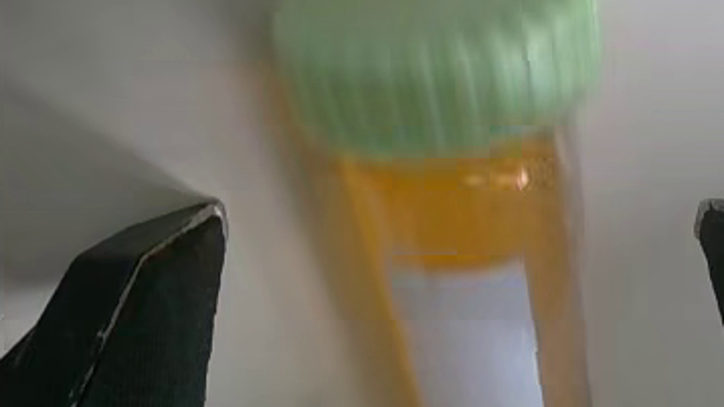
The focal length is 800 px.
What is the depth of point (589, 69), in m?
0.085
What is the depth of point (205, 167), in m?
0.099
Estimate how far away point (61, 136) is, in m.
0.090
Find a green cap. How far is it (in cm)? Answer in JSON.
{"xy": [443, 41], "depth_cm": 7.3}
